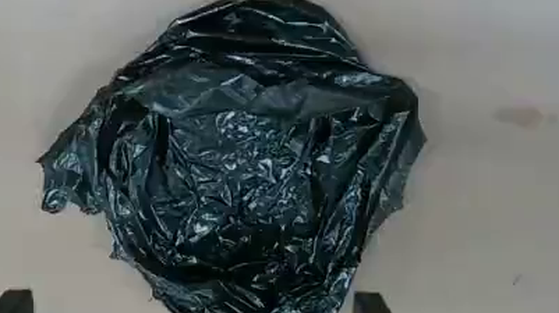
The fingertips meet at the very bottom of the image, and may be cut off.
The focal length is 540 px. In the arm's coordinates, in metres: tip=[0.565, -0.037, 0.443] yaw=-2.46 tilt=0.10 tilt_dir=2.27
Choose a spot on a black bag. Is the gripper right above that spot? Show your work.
Black bag: pixel (243, 156)
Where the gripper would land: (221, 103)
Error right in the image ~ 0.020 m
Error up in the image ~ -0.085 m
Image right, in the arm's axes = (cos(yaw), sin(yaw)) = (cos(-2.46), sin(-2.46)) = (-0.777, -0.630)
Image up, in the arm's axes = (-sin(yaw), cos(yaw)) = (0.630, -0.777)
Move = error right * image right + error up * image up = 0.020 * (-0.777, -0.630) + (-0.085) * (0.630, -0.777) = (-0.069, 0.053) m
Goal = tip + move = (0.565, -0.037) + (-0.069, 0.053) = (0.496, 0.016) m
Length of the move = sqrt((-0.069)**2 + 0.053**2) = 0.087 m
Lined up (within 0.02 m)? 0.087 >= 0.02, so no
